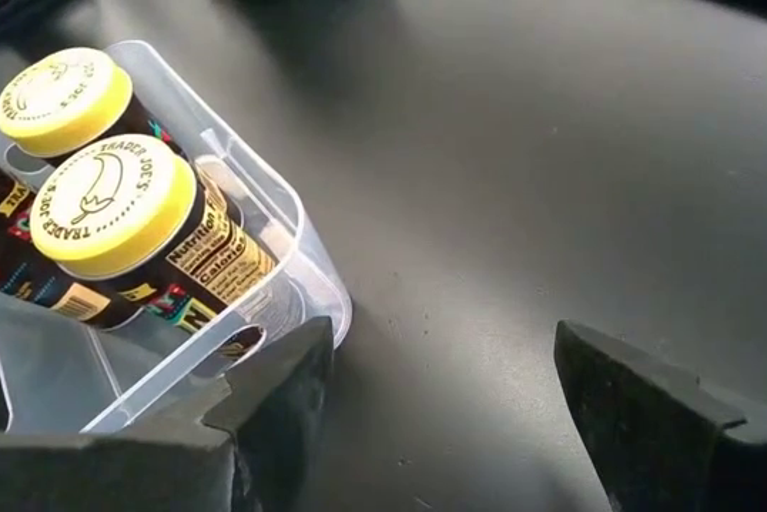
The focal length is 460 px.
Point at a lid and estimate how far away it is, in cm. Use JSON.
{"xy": [63, 100], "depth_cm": 17.4}
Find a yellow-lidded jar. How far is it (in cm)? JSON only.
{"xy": [136, 228], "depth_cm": 13.7}
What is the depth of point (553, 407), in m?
0.192
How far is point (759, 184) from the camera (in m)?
0.219
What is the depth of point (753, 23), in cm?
26.8
